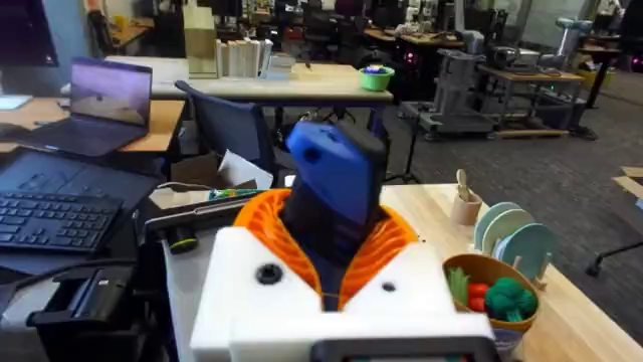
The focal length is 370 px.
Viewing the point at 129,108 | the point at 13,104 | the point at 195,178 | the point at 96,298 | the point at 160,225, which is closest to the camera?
the point at 160,225

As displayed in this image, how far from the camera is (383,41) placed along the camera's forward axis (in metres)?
4.583

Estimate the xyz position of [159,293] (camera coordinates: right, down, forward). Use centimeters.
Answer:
(-14.5, 10.3, 32.0)

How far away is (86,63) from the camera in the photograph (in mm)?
1416

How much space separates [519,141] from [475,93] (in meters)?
0.805

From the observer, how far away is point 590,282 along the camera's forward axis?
202.7 centimetres

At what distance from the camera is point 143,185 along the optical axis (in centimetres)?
79.5

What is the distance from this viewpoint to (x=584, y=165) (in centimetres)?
358.8

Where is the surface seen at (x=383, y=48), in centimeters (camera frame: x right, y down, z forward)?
(72.5, -160.4, 465.2)

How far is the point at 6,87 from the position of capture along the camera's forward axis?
5.498 ft

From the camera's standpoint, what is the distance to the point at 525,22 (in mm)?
5213

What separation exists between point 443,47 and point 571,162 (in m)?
1.816

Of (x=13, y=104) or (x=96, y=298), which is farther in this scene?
(x=13, y=104)

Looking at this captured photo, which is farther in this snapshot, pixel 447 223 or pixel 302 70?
pixel 302 70

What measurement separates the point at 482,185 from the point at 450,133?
115.1 centimetres

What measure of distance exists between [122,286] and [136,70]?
1290mm

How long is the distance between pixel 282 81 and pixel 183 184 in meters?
1.496

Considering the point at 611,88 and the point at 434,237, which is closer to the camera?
the point at 434,237

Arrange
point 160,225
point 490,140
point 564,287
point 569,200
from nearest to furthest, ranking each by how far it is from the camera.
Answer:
point 160,225, point 564,287, point 569,200, point 490,140

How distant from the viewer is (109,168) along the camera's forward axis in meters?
0.840

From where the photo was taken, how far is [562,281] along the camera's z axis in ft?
2.302

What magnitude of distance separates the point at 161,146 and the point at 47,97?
0.852 metres

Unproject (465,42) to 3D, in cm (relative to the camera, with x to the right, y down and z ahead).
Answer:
(145.7, -138.6, 383.3)
